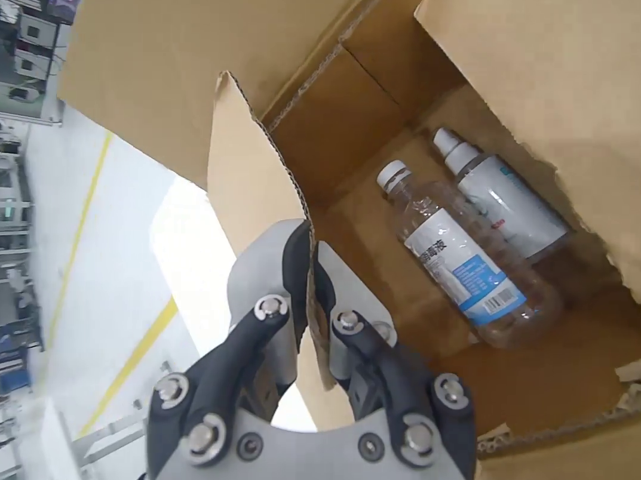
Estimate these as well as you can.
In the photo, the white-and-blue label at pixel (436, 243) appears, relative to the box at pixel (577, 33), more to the left.
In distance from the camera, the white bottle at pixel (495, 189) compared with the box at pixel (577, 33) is farther.
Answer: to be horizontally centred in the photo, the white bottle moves left.
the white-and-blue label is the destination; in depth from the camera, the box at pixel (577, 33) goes farther
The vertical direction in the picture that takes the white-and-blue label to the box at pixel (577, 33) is up.
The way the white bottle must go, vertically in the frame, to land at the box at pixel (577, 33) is up.
